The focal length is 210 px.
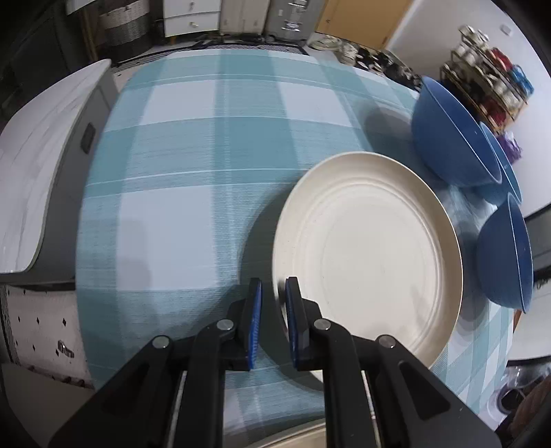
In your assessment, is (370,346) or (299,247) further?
(299,247)

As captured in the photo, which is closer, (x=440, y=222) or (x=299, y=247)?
(x=299, y=247)

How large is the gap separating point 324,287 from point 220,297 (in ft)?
0.24

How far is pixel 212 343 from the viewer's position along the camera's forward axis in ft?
0.22

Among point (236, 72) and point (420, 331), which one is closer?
point (420, 331)

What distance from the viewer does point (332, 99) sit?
0.730 feet

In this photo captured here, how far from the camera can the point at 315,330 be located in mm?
75

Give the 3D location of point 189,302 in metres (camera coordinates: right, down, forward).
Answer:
(-0.056, 0.048, 0.126)

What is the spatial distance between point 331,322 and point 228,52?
1.118 feet

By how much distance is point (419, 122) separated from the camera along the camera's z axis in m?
0.18

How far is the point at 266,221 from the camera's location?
155 millimetres

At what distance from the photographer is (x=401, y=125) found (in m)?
0.24

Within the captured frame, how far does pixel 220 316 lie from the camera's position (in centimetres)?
12.7

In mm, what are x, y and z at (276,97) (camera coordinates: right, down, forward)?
(3, -147, 203)

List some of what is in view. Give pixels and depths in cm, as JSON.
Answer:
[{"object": "larger cream plate", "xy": [368, 248], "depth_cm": 16.0}]

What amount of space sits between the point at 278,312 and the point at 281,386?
0.06 m

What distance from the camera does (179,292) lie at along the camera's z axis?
127mm

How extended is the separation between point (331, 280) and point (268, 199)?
77 millimetres
